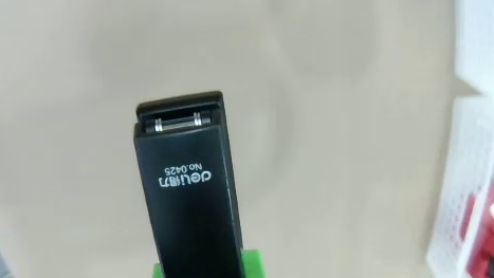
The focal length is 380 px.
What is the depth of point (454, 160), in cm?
31.0
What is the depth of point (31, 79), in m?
0.267
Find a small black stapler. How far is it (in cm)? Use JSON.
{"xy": [188, 218], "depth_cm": 11.6}
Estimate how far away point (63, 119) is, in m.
0.284
